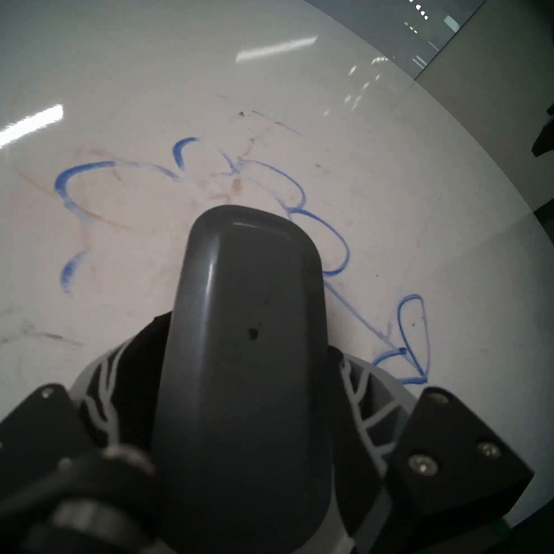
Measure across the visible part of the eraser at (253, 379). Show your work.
Physical size ≈ 5.4 cm
Edges: (160, 379), (322, 379)
Size in the image = 322 - 160 = 162 px
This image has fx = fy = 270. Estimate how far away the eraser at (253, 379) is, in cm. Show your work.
Distance = focal length × physical size / size in the image = 270 × 5.4 / 162 = 9.0 cm
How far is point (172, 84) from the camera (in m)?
0.180
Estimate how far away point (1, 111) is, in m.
0.120
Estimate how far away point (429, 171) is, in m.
0.294
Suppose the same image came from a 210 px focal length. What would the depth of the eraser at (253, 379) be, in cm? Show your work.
Distance = focal length × physical size / size in the image = 210 × 5.4 / 162 = 7.0 cm
